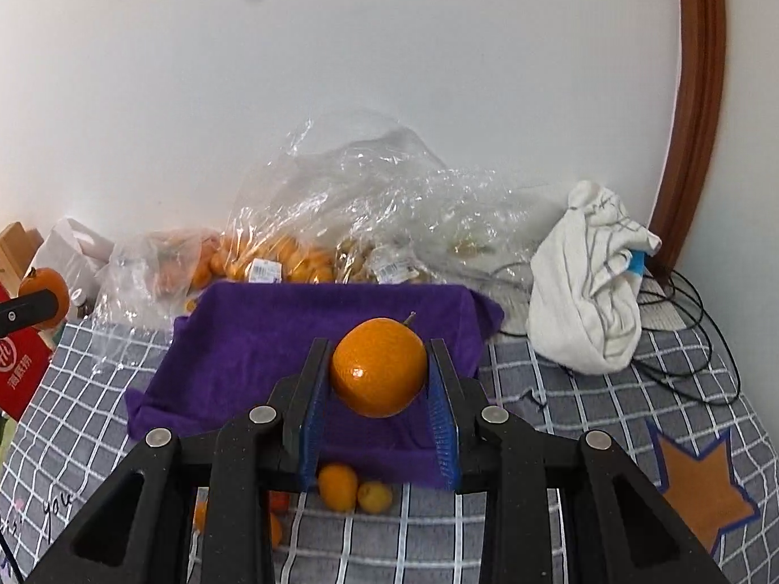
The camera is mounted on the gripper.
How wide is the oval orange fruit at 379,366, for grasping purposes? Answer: approx. 31 mm
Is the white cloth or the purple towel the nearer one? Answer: the white cloth
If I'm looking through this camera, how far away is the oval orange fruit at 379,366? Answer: approx. 99 mm
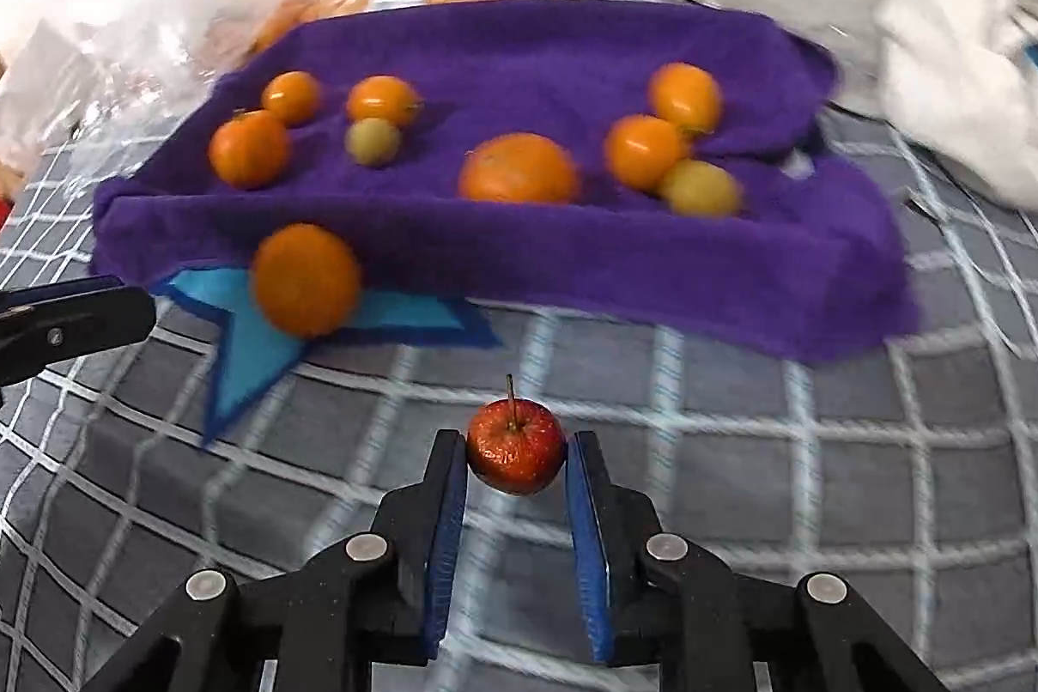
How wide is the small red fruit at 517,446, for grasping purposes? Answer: approx. 24 mm
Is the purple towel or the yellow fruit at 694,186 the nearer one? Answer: the purple towel
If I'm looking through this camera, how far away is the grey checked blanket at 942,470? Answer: approx. 119 mm
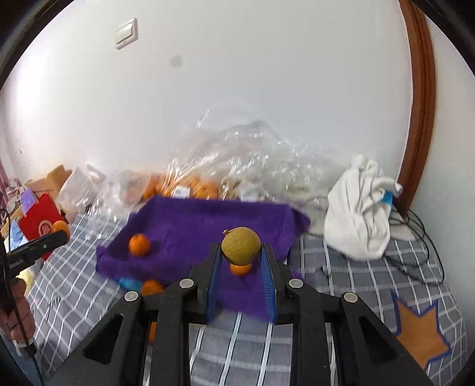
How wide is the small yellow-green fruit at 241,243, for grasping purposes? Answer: approx. 26 mm
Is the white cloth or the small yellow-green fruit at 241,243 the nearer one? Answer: the small yellow-green fruit
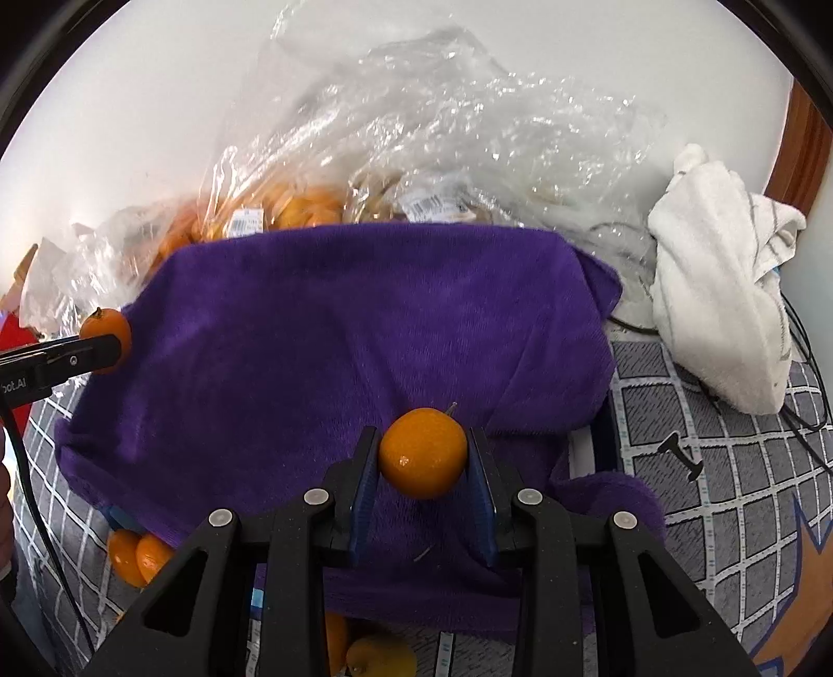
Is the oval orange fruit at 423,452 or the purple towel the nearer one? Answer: the oval orange fruit
